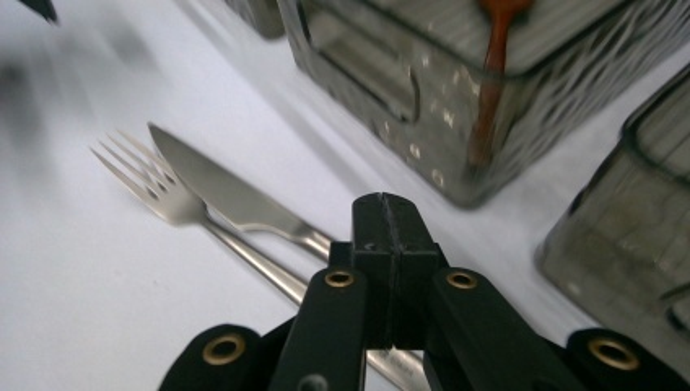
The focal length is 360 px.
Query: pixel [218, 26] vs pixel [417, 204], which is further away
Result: Pixel [218, 26].
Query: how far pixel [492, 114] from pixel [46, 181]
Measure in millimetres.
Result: Around 246 mm.
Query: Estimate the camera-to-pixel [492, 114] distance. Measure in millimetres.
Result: Around 108 mm.
